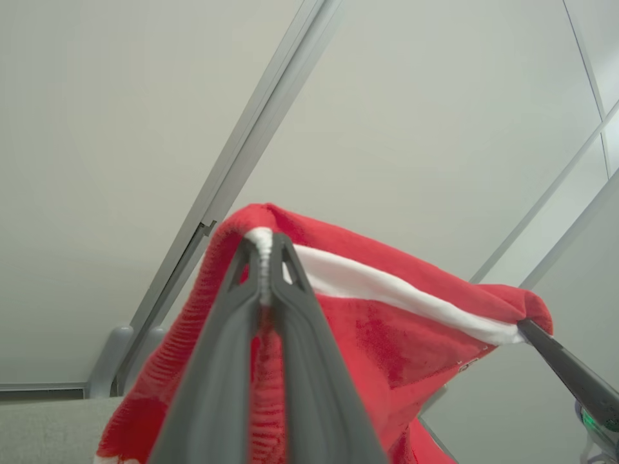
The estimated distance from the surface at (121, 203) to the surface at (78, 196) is 58 mm.
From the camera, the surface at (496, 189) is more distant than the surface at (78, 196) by 590 mm.
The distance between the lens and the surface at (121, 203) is 448 mm.
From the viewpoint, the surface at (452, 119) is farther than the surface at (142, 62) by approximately 374 mm.
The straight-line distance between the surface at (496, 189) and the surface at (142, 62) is 998 mm.
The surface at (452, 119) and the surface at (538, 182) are 548 mm apart.
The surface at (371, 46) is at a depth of 544 mm.
